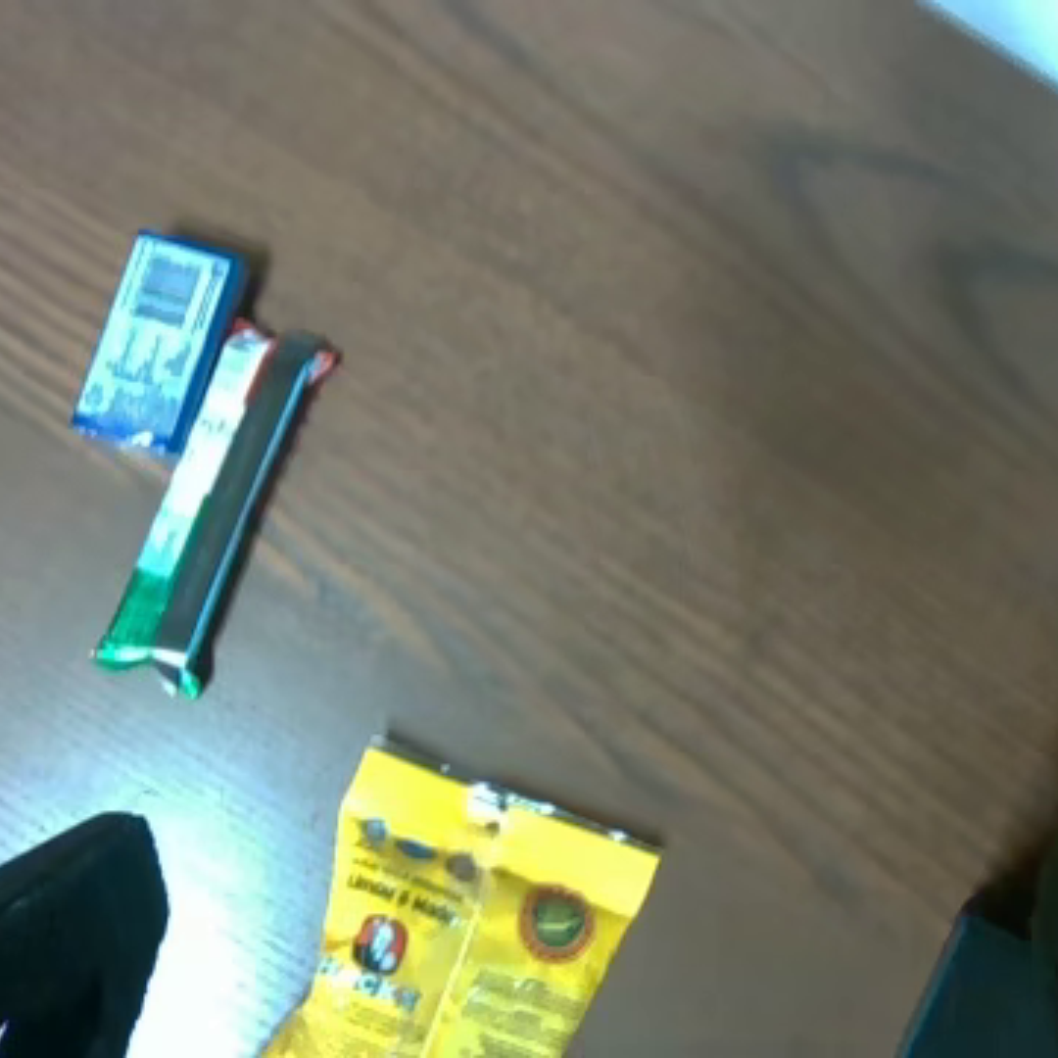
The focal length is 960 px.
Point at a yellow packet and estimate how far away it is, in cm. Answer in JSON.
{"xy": [489, 891], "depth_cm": 33.7}
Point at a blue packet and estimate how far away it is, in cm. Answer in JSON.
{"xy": [183, 280], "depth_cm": 34.5}
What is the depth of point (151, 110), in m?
0.373
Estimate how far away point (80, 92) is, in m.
0.371
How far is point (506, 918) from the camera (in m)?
0.335
